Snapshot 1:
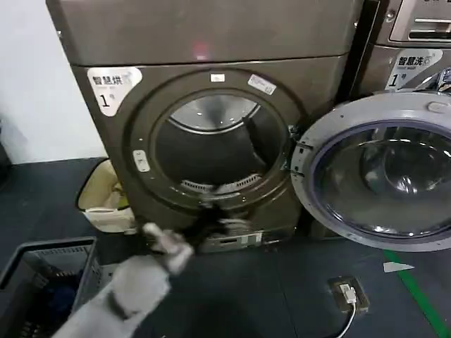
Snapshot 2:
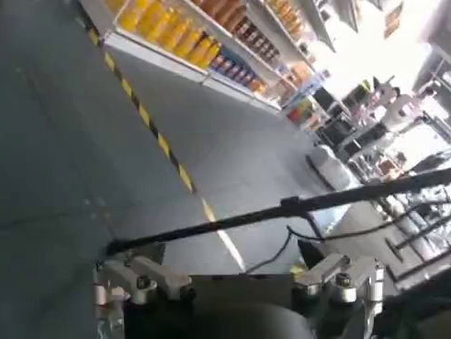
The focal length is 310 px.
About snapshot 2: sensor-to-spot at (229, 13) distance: 199 centimetres
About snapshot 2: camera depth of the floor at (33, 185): 72 centimetres
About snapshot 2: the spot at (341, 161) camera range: 336 centimetres
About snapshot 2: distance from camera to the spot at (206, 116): 211 centimetres
